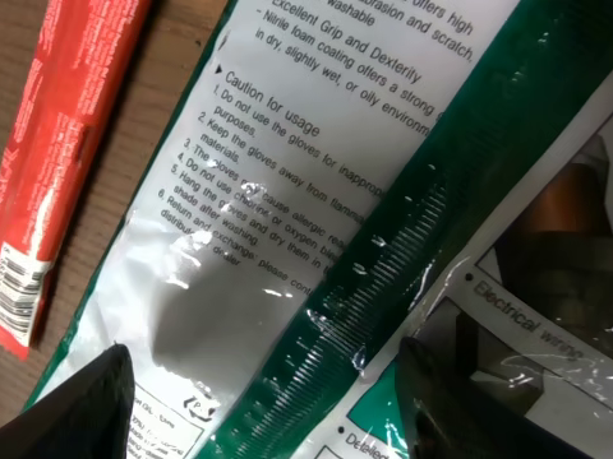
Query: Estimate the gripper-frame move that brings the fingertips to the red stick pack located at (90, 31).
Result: Left 1.6 inches, up 2.9 inches, forward 1.5 inches
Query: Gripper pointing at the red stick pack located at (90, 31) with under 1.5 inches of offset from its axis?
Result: Nope
